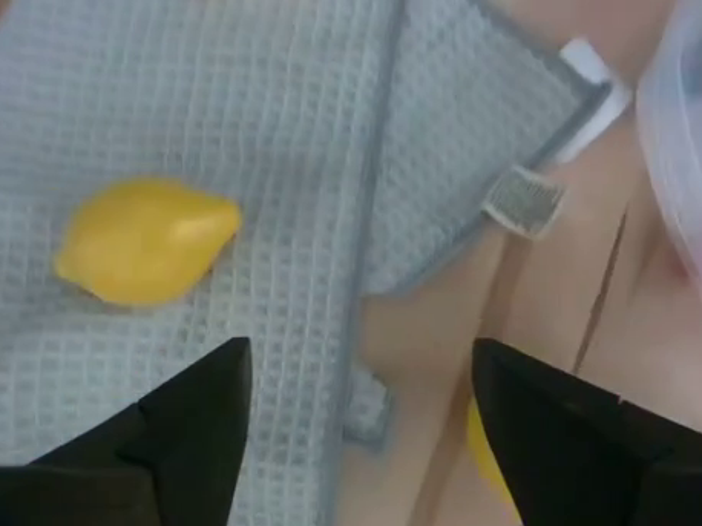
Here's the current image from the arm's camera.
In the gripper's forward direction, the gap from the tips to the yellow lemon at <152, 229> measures 0.05 m.
